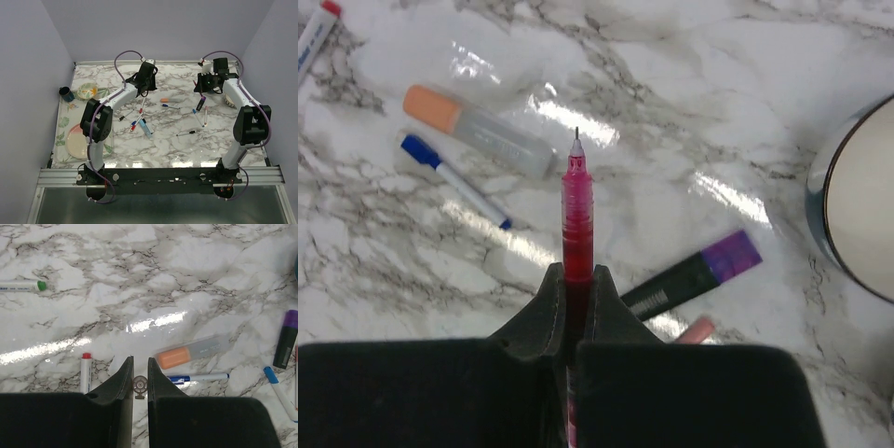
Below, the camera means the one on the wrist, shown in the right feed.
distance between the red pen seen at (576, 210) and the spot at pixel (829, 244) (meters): 0.145
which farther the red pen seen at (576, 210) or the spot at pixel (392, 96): spot at pixel (392, 96)
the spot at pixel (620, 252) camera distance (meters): 0.269
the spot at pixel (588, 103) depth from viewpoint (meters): 0.259
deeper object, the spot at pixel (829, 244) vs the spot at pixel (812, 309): spot at pixel (812, 309)
